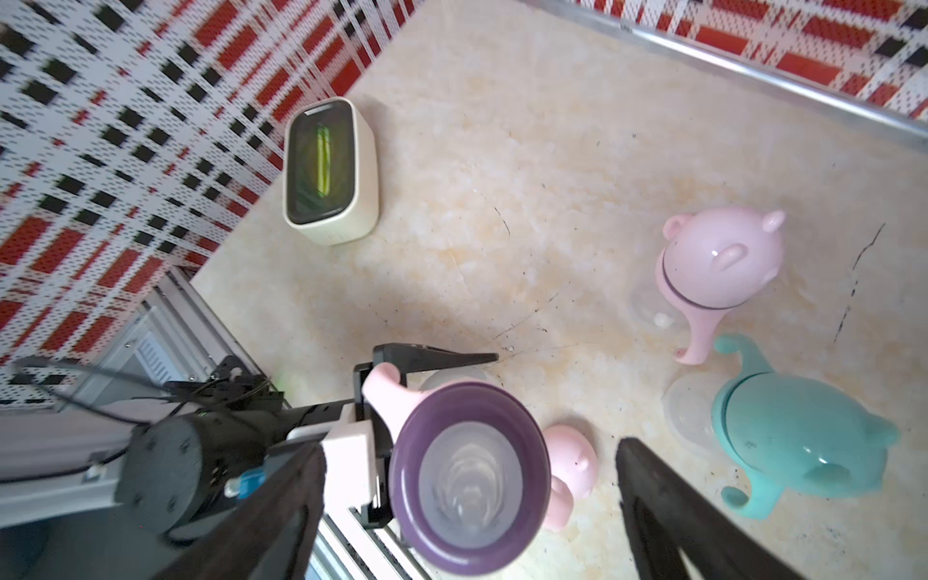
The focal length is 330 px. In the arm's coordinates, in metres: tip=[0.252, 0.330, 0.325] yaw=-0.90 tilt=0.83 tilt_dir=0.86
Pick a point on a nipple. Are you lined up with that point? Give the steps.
Nipple: at (469, 477)
Going straight down, the gripper lands at: (483, 458)
Offset right in the picture ≈ -0.006 m
Offset up in the picture ≈ -0.006 m
Picture right, in the arm's axes = (cos(yaw), sin(yaw)) = (cos(-0.90), sin(-0.90)) = (0.622, -0.783)
Picture up, in the arm's axes = (-sin(yaw), cos(yaw)) = (0.783, 0.622)
Move = offset right × picture right + offset up × picture up = -0.006 × (0.622, -0.783) + (-0.006) × (0.783, 0.622) = (-0.008, 0.001) m
New position = tip + move = (0.252, 0.330) + (-0.008, 0.001) = (0.244, 0.331) m
Distance to move = √((-0.008)² + 0.001²) = 0.008 m
Lined up (within 0.02 m)? 0.008 < 0.02, so yes
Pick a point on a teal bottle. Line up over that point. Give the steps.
Teal bottle: at (799, 441)
Going straight down, the gripper lands at: (483, 458)
Offset right in the picture ≈ 0.169 m
Offset up in the picture ≈ 0.002 m
Picture right, in the arm's axes = (cos(yaw), sin(yaw)) = (cos(-0.90), sin(-0.90)) = (0.622, -0.783)
Picture up, in the arm's axes = (-sin(yaw), cos(yaw)) = (0.783, 0.622)
Move = offset right × picture right + offset up × picture up = 0.169 × (0.622, -0.783) + 0.002 × (0.783, 0.622) = (0.107, -0.131) m
New position = tip + move = (0.252, 0.330) + (0.107, -0.131) = (0.359, 0.199) m
Distance to move = √(0.107² + (-0.131)²) = 0.169 m
Lined up before moving (within 0.02 m)? 0.169 ≥ 0.02, so no
